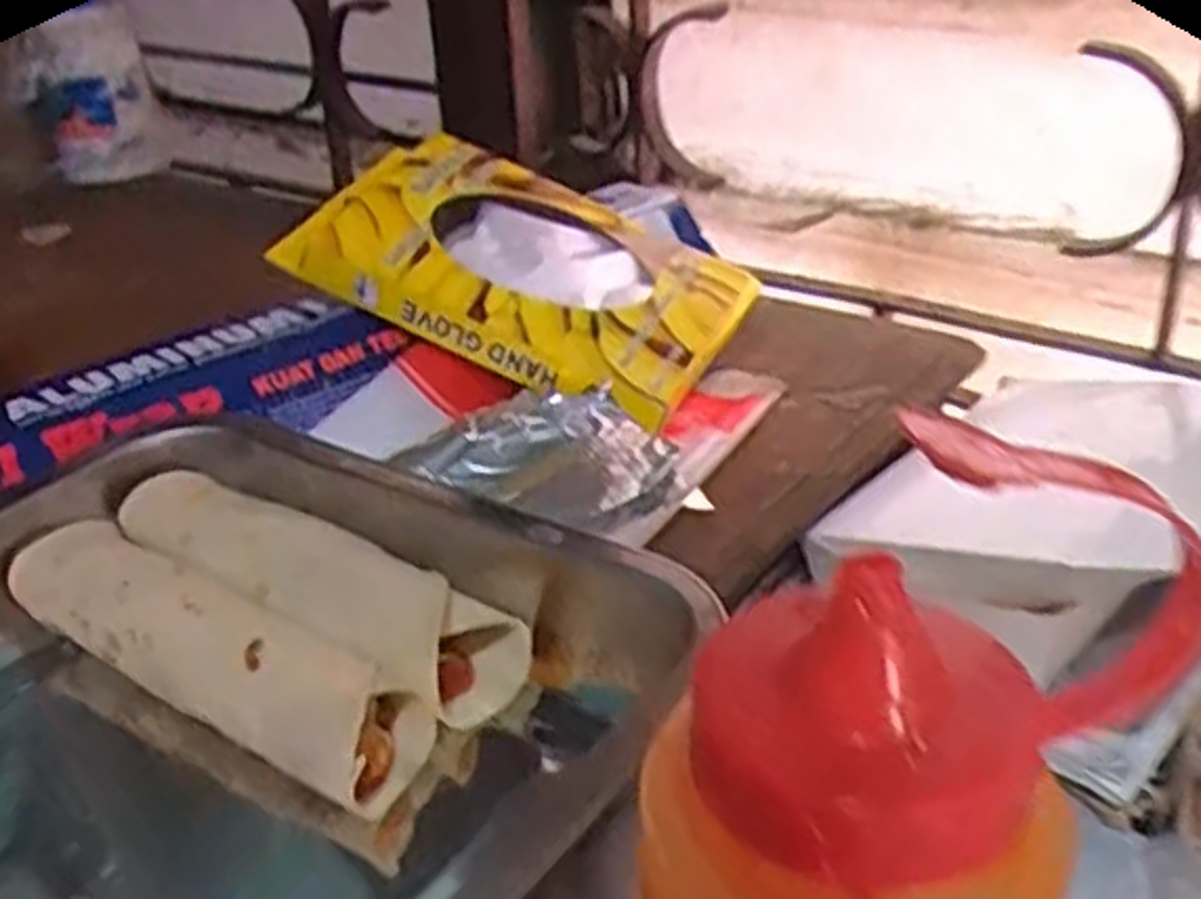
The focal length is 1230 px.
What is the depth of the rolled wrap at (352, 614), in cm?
39.2
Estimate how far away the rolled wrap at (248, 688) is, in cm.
37.2
